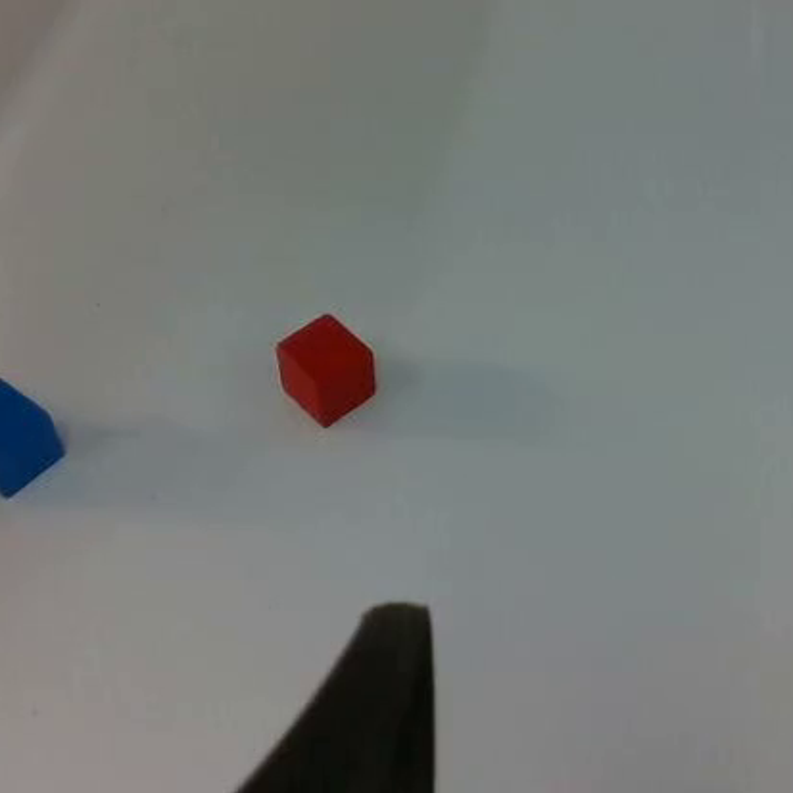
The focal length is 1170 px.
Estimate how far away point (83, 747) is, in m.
0.404
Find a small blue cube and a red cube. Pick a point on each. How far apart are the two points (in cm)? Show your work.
Small blue cube: at (0, 438), depth ≈ 45.7 cm
Red cube: at (323, 371), depth ≈ 47.4 cm
Difference across the image ≈ 12.5 cm
Depth difference = 47.4 - 45.7 = 1.7 cm
Distance = √(difference across the image² + depth difference²) = √(12.5² + 1.7²) = 12.6 cm
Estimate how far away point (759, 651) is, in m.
0.423
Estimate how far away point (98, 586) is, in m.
0.445
